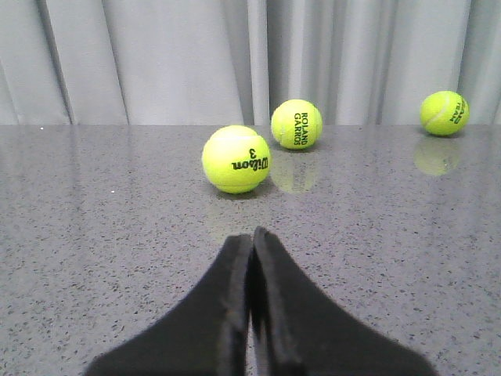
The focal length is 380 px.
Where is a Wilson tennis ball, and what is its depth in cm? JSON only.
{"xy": [236, 154], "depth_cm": 35.5}
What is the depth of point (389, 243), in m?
0.302
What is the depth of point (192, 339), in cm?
6.4
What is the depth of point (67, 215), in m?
0.356
